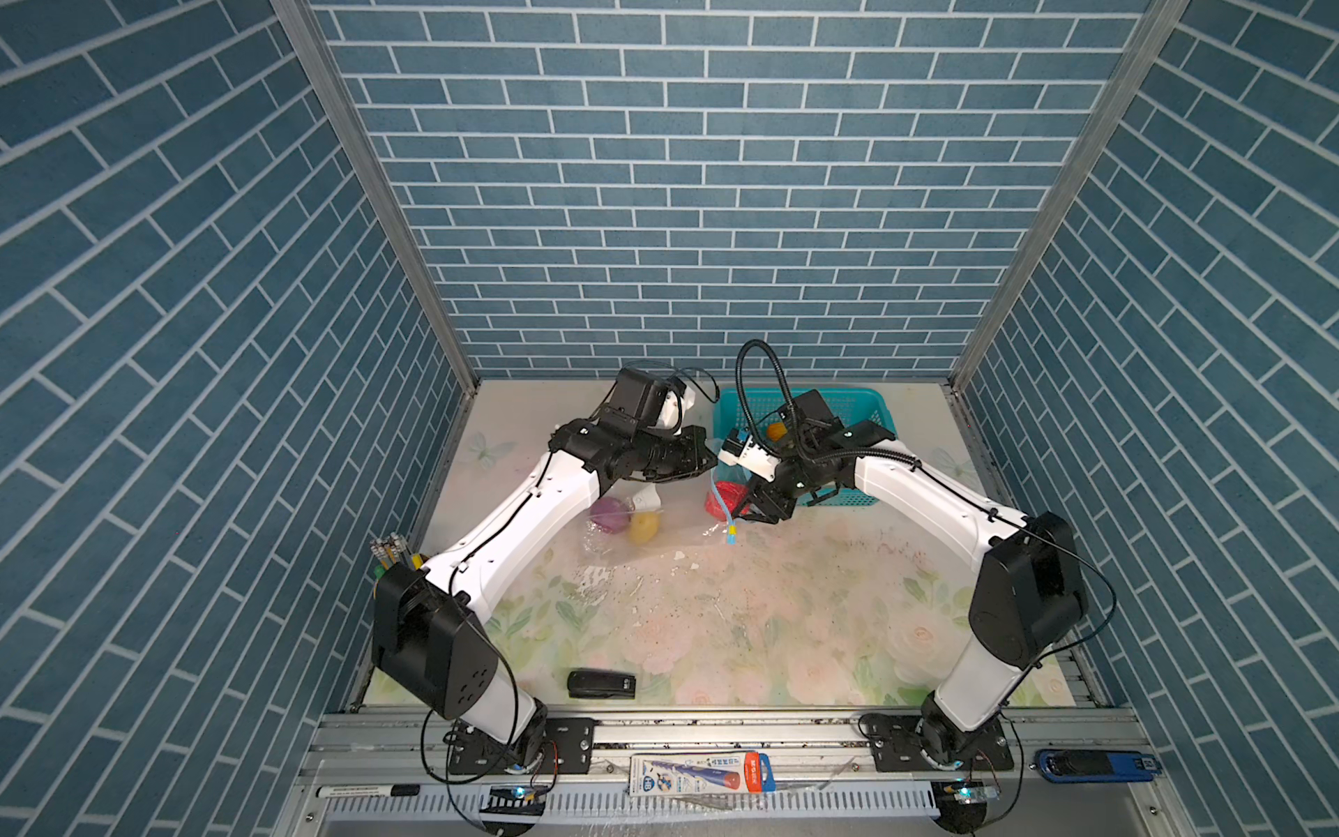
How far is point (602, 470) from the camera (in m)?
0.55
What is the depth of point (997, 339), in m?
1.13
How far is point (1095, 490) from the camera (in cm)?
85.2
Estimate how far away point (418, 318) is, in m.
1.07
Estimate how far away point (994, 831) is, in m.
0.69
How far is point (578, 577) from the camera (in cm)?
92.3
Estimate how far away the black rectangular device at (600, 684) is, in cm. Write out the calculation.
True size ≈ 10.3 cm
Opposite edges: (566, 684), (634, 684)
Size in the image = 634 - 566 = 68 px
Focal length ≈ 510 px
Distance = focal length · true size / size in the image = 510 · 10.3 / 68 = 77.2 cm
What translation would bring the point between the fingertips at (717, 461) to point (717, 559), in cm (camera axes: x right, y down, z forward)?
0.7, 19.1, 16.2
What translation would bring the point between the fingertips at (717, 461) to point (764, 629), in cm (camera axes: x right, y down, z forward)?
8.3, 28.8, 7.8
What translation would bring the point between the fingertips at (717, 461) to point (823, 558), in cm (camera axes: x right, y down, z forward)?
20.4, 19.1, 16.7
